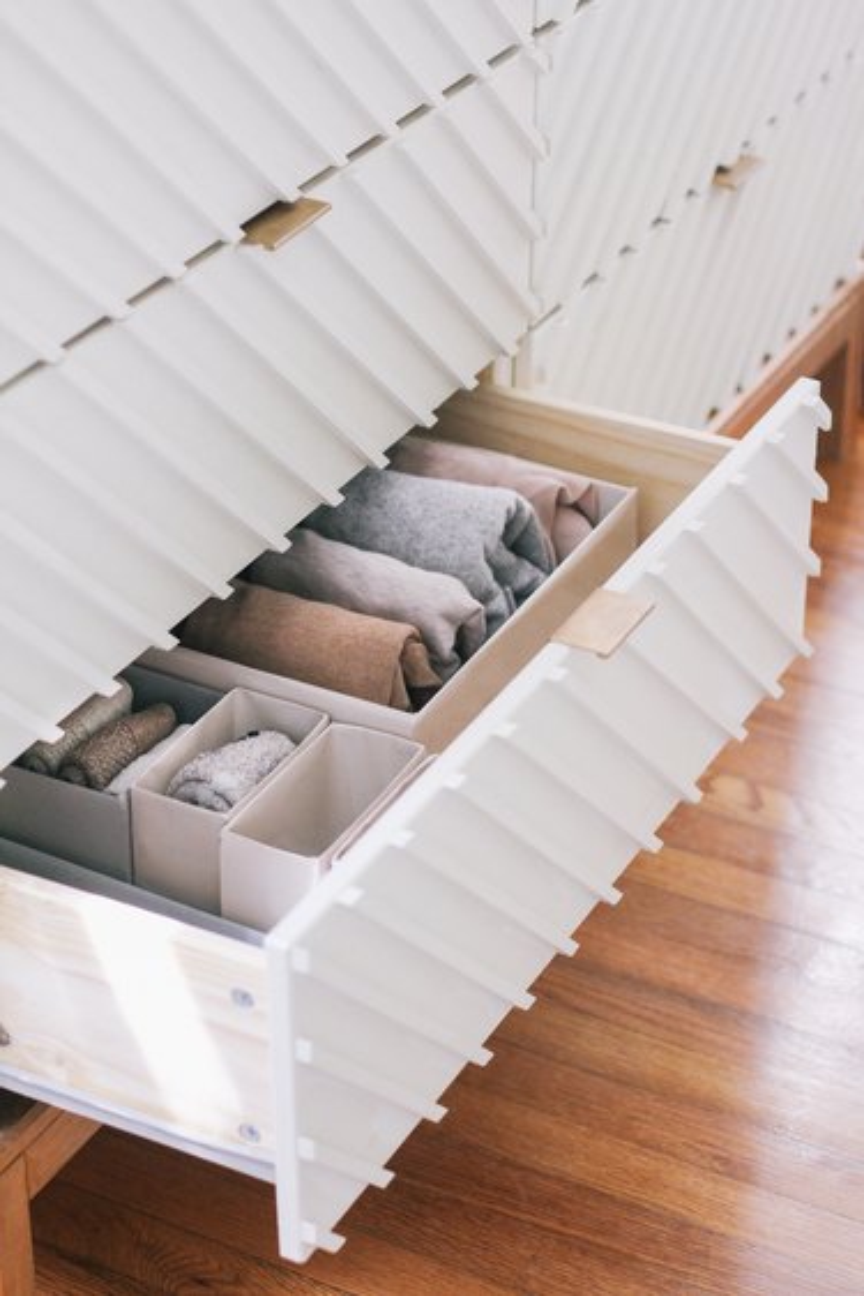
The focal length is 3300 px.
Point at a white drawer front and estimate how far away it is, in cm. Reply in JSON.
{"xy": [531, 824], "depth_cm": 213.8}
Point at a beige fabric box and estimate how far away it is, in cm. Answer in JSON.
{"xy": [475, 667], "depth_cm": 232.1}
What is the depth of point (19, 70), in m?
1.964
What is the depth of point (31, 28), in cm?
195.5
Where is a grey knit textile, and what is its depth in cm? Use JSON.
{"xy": [445, 533], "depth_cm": 243.0}
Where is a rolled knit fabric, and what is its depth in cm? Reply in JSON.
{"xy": [314, 644], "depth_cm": 233.3}
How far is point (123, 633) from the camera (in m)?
2.176
